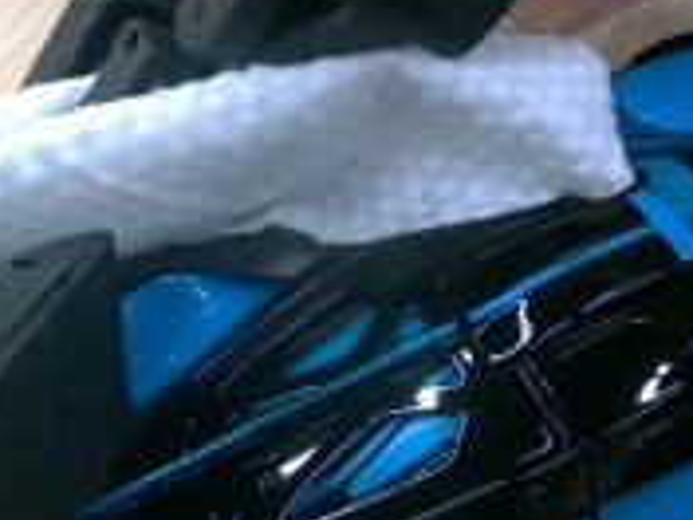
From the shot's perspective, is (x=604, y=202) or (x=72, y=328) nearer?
(x=72, y=328)

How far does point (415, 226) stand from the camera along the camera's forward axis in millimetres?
108

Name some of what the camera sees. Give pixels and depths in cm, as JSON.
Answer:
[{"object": "wipe", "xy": [289, 151], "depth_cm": 10.1}]

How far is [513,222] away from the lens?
0.344 feet

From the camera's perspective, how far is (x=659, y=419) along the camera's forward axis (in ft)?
0.31

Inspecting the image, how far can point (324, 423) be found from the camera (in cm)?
9.4

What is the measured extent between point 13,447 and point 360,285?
4.7cm

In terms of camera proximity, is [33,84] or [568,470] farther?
[33,84]

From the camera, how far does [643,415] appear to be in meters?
0.09

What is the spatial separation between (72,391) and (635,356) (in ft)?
0.20

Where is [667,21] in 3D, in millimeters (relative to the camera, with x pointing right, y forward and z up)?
(67, 175, 50)

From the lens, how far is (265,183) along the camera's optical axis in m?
0.10

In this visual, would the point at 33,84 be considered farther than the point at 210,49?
Yes

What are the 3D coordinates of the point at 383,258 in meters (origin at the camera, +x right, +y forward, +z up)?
(0.005, 0.105, 0.000)

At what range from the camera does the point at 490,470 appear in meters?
0.09

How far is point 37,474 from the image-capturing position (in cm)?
7.0

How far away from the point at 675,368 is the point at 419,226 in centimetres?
3.5

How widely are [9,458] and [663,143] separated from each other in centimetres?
9.2
